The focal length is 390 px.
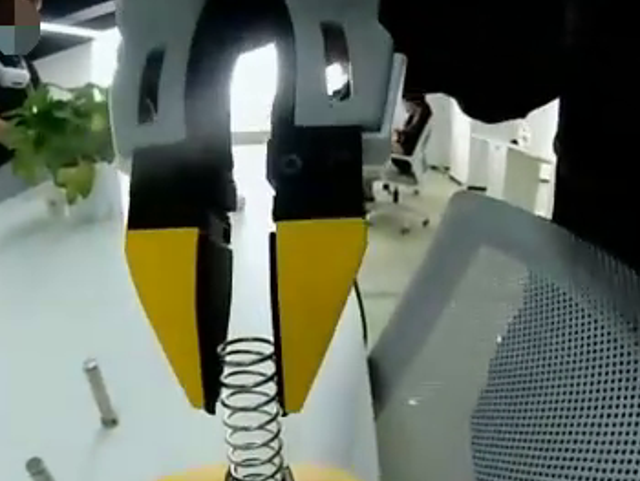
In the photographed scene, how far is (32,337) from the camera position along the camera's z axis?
1.087 feet

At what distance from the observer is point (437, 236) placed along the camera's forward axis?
0.311m

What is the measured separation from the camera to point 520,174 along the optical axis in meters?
3.543

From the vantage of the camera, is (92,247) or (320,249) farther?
(92,247)

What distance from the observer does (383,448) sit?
0.819 feet

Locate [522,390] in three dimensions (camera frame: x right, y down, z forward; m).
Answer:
(0.116, 0.079, 0.184)

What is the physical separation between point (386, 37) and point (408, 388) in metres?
0.248

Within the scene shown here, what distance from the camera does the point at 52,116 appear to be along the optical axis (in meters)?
0.611

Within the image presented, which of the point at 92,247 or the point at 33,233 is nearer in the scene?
the point at 92,247

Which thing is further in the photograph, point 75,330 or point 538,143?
point 538,143

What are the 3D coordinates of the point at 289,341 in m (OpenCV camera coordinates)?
(-0.007, 0.022, 0.084)

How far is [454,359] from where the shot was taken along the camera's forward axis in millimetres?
244

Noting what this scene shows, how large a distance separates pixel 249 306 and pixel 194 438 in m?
0.192

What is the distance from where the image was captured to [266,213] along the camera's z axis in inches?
29.80

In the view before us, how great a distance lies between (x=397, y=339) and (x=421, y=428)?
0.310 feet

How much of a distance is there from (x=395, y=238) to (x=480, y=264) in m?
2.938

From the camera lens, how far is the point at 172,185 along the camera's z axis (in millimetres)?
91
